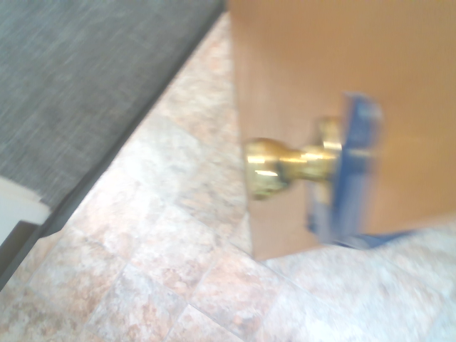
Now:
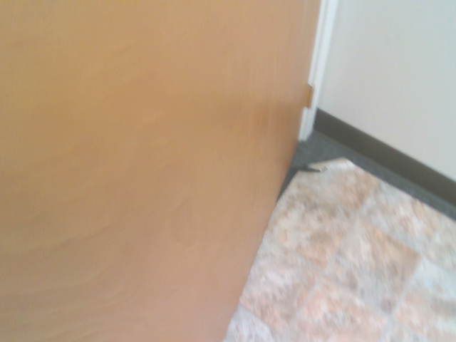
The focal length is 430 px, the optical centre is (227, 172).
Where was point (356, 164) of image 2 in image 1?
out of view
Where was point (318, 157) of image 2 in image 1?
out of view
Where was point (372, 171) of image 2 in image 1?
out of view
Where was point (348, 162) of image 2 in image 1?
out of view
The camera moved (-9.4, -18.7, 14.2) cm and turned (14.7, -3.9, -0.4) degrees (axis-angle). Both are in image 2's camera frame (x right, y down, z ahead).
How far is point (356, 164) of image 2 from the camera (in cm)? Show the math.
Match in image 1: out of view, so can't triangulate
Estimated depth: about 136.3 cm
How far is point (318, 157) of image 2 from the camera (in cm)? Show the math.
Match in image 1: out of view, so can't triangulate
Estimated depth: about 137.4 cm
